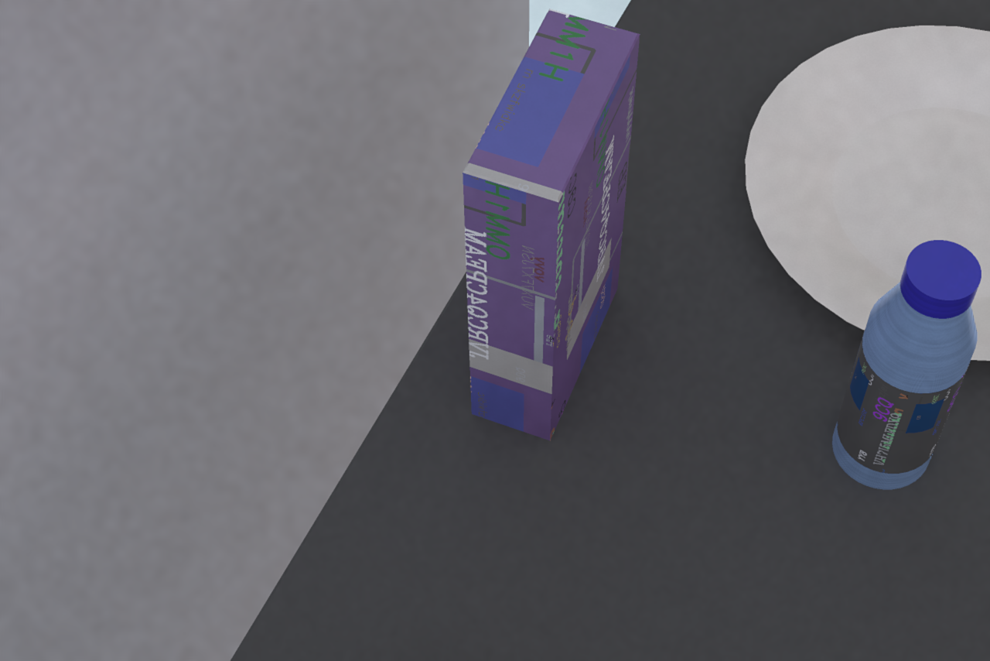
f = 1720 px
Let me know whether point (414, 346) is farther from the camera than 26 inches. yes
Let me know whether point (5, 162) is farther from the camera than 83 inches. no
Let me know whether the box at (547, 220) is farther from the camera than 10 inches. yes
Let me know whether the bottle at (909, 368) is farther from the camera than 50 inches. no
